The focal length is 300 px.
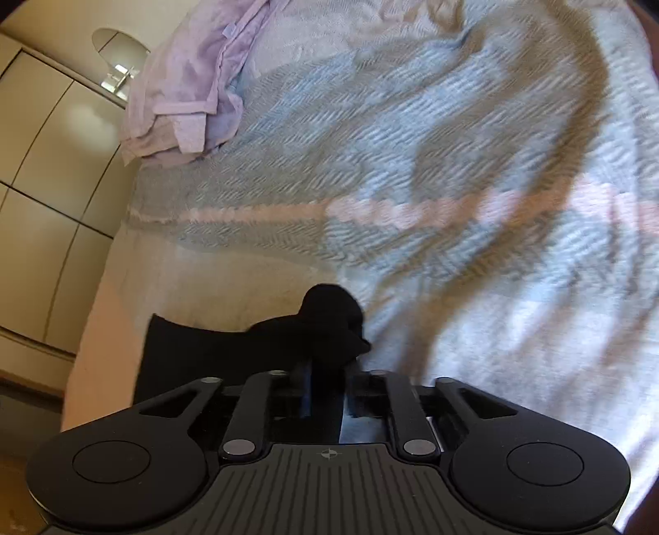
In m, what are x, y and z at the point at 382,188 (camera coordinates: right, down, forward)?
(0.052, -0.082, 0.240)

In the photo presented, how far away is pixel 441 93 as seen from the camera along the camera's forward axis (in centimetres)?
22.1

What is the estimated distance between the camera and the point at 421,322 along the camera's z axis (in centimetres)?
18.9

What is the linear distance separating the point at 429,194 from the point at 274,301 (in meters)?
0.17

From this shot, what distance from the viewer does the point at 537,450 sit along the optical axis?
4.7cm

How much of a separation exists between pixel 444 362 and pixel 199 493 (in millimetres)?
158

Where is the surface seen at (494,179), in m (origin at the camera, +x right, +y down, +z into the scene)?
(0.118, -0.073, 0.174)

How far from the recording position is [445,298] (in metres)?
0.18

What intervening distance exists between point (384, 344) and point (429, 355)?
0.04 metres

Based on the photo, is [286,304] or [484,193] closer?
[484,193]

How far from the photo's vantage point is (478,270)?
16.9 cm

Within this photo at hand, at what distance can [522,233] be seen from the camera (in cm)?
15.1

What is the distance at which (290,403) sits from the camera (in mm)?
93

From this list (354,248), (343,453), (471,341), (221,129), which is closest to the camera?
(343,453)

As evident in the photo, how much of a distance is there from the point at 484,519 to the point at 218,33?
647mm

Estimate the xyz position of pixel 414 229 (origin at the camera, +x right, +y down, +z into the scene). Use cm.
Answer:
(6.8, -4.2, 21.0)

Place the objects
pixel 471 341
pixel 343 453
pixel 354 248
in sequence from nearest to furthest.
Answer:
pixel 343 453
pixel 471 341
pixel 354 248

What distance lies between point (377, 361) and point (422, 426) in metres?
0.14

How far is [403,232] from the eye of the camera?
0.22m

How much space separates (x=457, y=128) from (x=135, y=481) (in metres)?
0.27

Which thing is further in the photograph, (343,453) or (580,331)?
(580,331)

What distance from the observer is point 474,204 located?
0.18 metres
